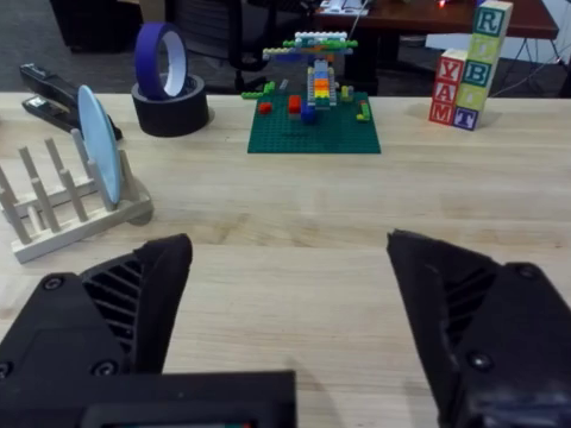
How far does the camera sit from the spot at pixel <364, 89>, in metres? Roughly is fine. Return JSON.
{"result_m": 1.46}
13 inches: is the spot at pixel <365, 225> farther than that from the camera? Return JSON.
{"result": true}
